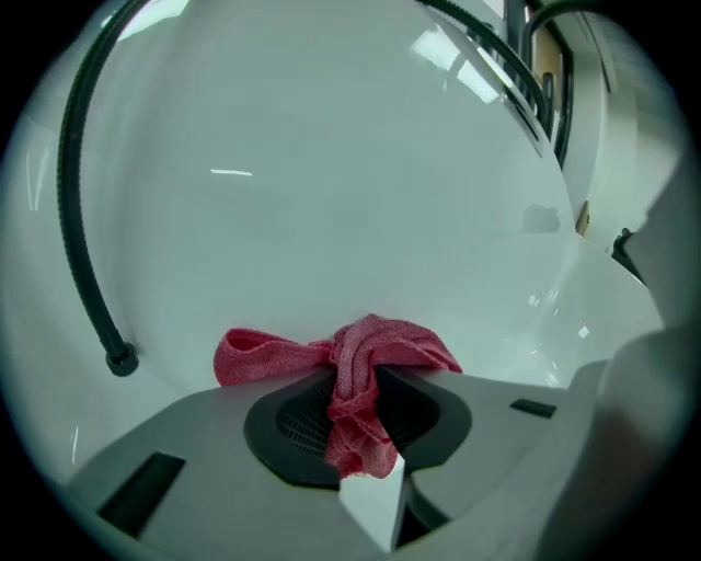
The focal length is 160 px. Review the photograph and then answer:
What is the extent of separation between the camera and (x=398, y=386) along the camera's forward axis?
0.230 ft

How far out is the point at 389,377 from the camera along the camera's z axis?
0.256 ft

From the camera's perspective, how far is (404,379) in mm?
69

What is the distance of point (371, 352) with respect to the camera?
94 mm

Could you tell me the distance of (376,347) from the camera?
9.5 centimetres

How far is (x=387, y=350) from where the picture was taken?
0.306 ft

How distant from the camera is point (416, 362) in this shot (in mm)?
87

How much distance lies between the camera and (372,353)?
9.4cm

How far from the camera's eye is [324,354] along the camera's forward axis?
99 mm
